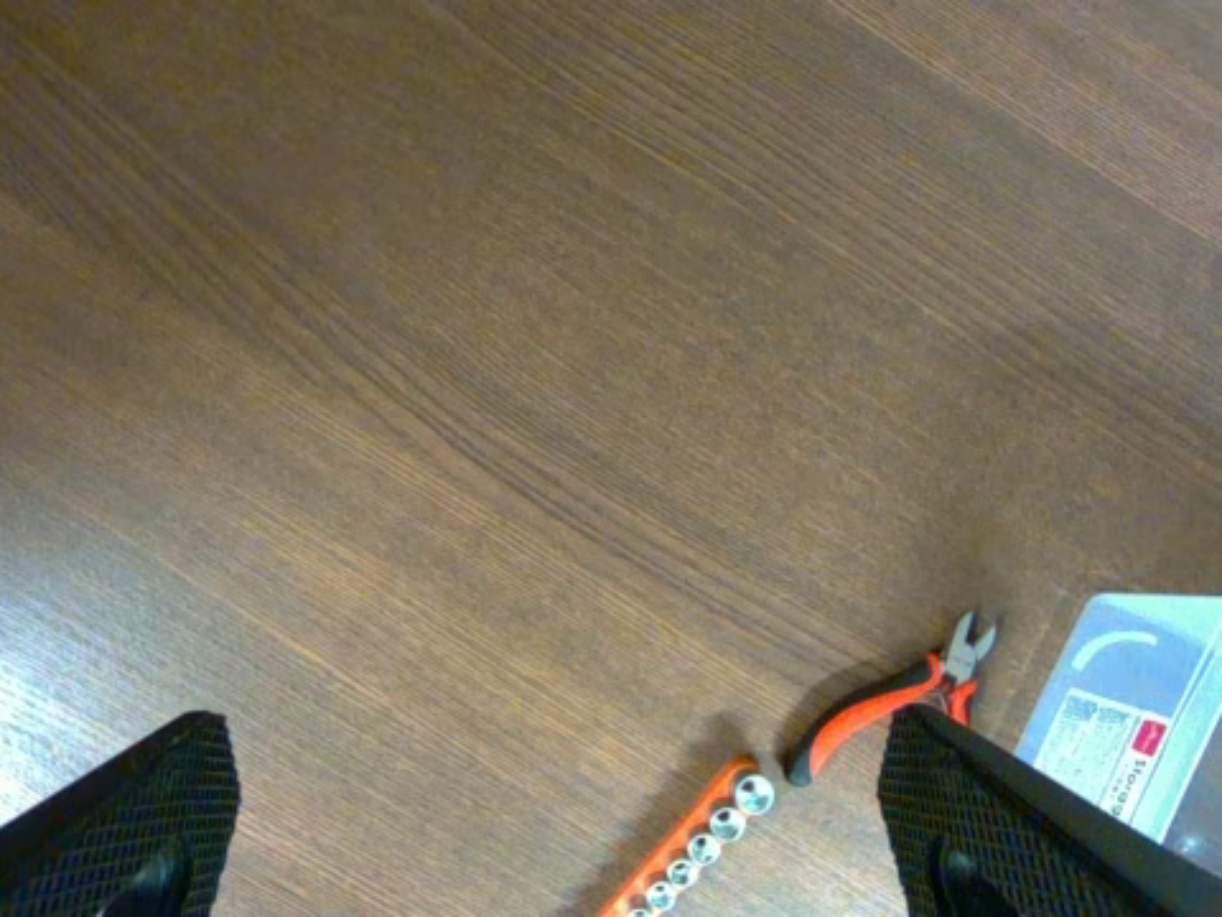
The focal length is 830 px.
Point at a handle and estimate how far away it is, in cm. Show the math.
Position in the image: (854, 717)
Edge pixels: (789, 767), (936, 657)
Span in the image = sqrt((936 - 789)^2 + (767 - 657)^2) = 184 px
Physical span: about 8.0 cm
Distance from the camera = focal length * physical span / span in the image = 830 * 8.0 / 184 = 36.1 cm
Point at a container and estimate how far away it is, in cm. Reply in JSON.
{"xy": [1205, 717], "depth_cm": 26.5}
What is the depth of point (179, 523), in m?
0.361
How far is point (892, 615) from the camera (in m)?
0.366
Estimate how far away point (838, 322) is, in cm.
37.6
